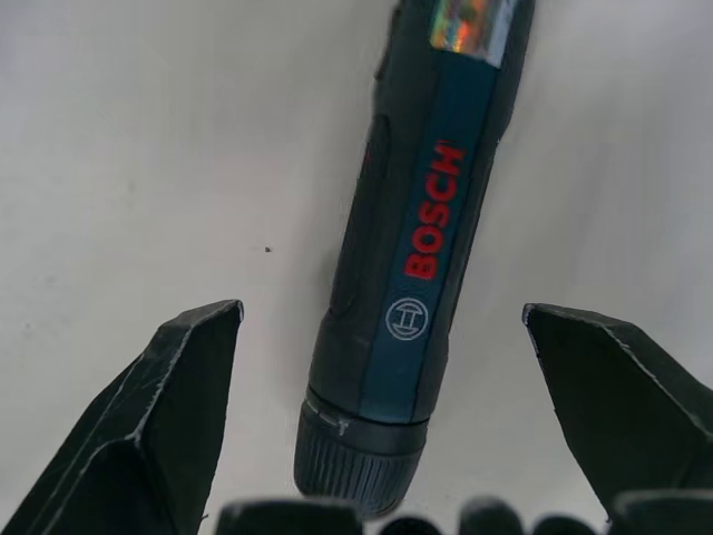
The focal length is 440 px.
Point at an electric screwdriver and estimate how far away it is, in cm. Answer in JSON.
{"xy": [449, 71], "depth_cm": 10.5}
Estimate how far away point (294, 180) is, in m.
0.136
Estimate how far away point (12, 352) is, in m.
0.142
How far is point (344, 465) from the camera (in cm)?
11.2
